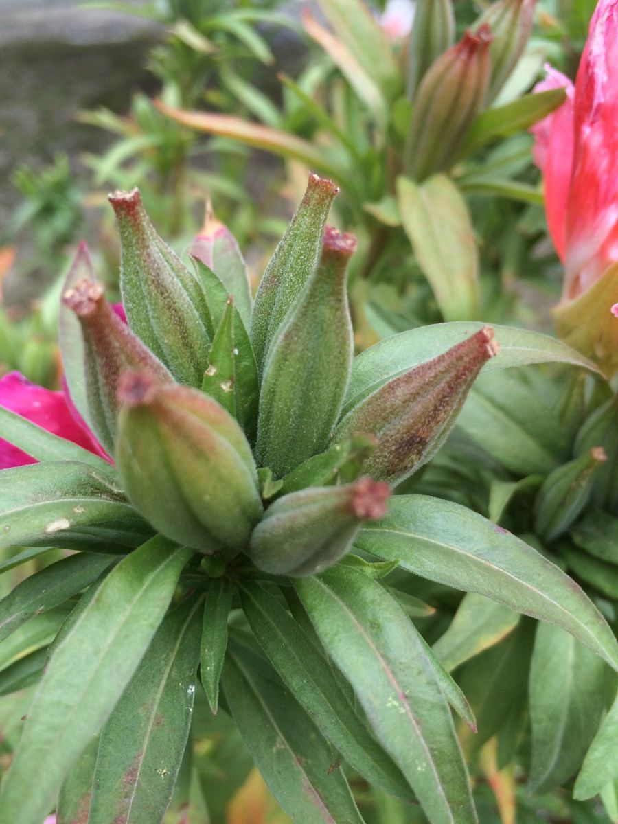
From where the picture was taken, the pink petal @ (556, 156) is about one hundred forty millimetres away.
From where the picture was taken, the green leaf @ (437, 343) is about one hundred thirteen millimetres away.
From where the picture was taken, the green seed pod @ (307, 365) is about one hundred three millimetres away.
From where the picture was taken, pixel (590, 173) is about one hundred twenty-nine millimetres away.
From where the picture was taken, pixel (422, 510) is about one hundred nine millimetres away.
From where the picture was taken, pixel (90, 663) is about ninety-four millimetres away.
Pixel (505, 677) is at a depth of one hundred forty-six millimetres.
